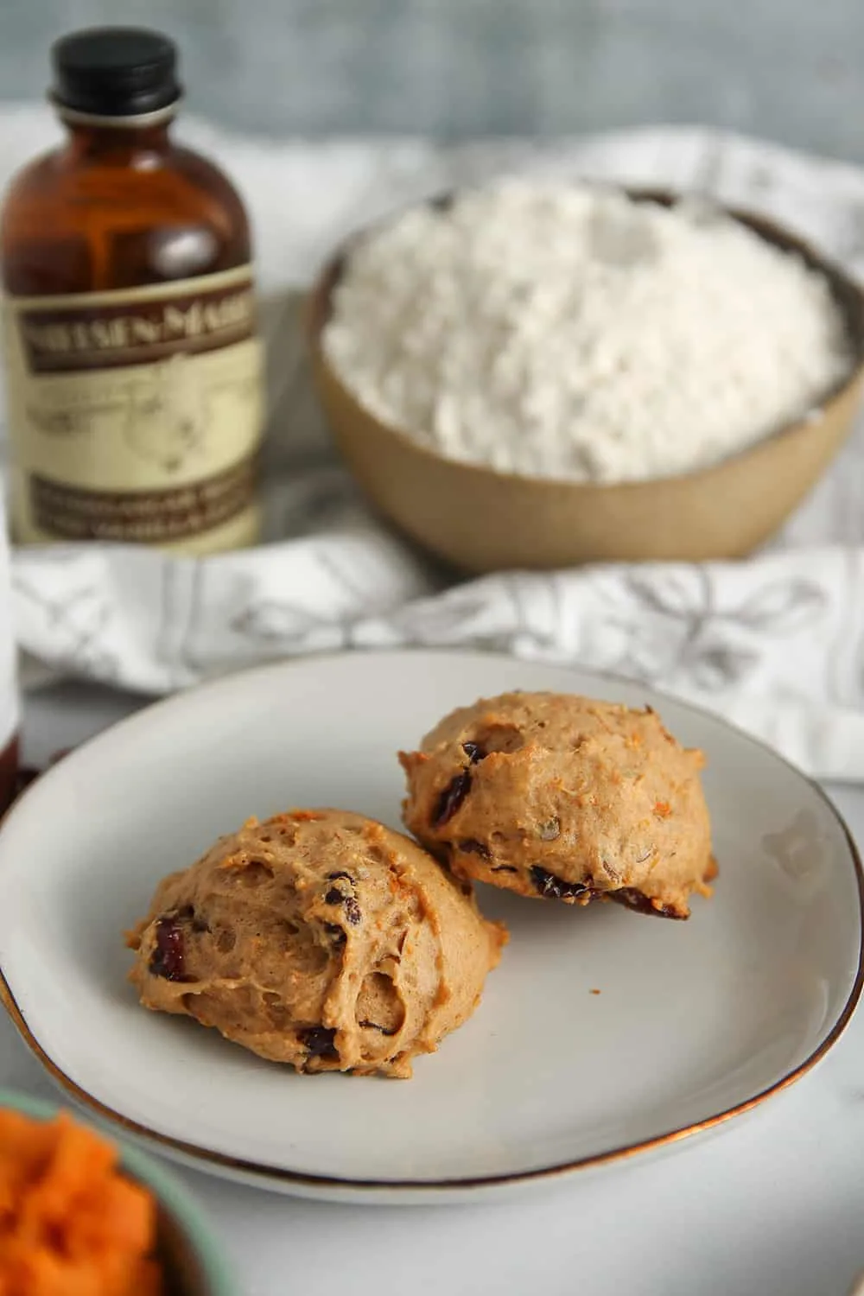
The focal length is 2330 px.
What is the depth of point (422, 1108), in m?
0.383
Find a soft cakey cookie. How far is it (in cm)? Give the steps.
Position in the image: (319, 945)
Edges: (135, 930), (498, 958)
Size in the image = sqrt((498 - 135)^2 + (958 - 930)^2) = 364 px
Actual size ≈ 6.1 cm
Distance = focal length * actual size / size in the image = 2330 * 6.1 / 364 = 39.0 cm
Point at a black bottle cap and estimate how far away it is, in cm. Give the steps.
Position in the image: (116, 72)
Edges: (54, 72), (175, 72)
Size in the image = 175 - 54 = 121 px
Actual size ≈ 2.5 cm
Distance = focal length * actual size / size in the image = 2330 * 2.5 / 121 = 48.1 cm
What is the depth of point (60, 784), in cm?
43.7
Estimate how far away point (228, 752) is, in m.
0.460
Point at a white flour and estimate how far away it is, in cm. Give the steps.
Position in the image: (581, 332)
Edges: (332, 320), (845, 347)
Size in the image = sqrt((845 - 332)^2 + (347 - 320)^2) = 514 px
Actual size ≈ 11.8 cm
Distance = focal length * actual size / size in the image = 2330 * 11.8 / 514 = 53.5 cm
